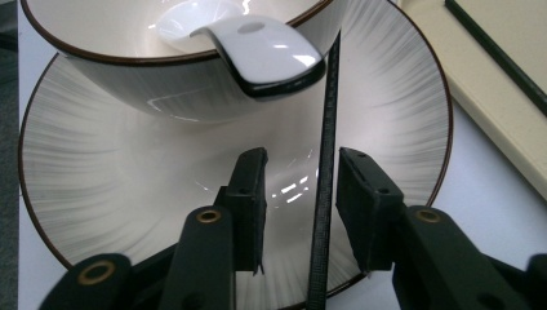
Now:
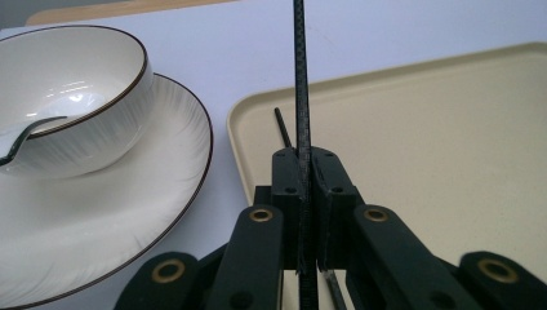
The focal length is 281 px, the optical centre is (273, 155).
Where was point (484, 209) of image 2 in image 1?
out of view
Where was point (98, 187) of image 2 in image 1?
[263, 129]
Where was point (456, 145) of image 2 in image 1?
out of view
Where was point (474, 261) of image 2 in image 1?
on the gripper
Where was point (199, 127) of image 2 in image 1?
[381, 29]
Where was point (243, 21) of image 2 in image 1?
out of view
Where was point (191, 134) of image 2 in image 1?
[364, 43]
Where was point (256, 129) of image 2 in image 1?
[431, 30]
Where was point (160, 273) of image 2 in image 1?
on the gripper
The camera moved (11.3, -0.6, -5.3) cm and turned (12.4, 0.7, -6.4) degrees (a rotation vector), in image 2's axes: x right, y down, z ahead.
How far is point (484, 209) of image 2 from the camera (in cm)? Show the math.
Same point in image 1: out of view, so can't triangulate
Estimated depth ≈ 19.0 cm
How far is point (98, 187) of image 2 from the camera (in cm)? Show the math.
Same point in image 1: (263, 129)
Lens distortion: small
With the camera's turn undone = (263, 129) rotated by (-12.4, -0.7, 6.4) degrees = (259, 189)
Shift in x = 259 - 98 = 161 px
Pixels from centre = 259 - 273 = -14 px
Depth = (focal length × move right - pixels from centre × move ahead) / shift = (281 × 11.3 - (-14) × (-5.3)) / 161 = (3175.3 - 74.2) / 161 = 3101.1 / 161 = 19.3 cm
